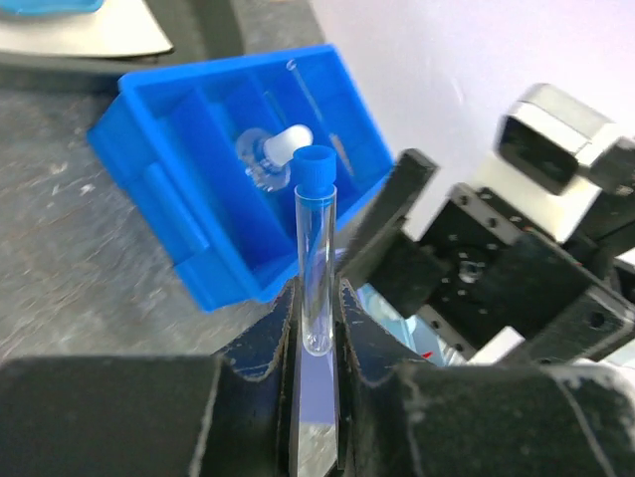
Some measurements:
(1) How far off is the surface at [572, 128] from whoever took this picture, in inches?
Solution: 6.5in
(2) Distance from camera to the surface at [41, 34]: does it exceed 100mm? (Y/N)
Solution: Y
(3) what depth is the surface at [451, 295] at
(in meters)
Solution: 0.243m
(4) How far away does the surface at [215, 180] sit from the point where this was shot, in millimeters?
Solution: 395mm
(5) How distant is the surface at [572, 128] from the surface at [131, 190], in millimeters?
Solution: 321mm
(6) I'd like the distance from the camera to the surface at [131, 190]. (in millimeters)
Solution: 338mm
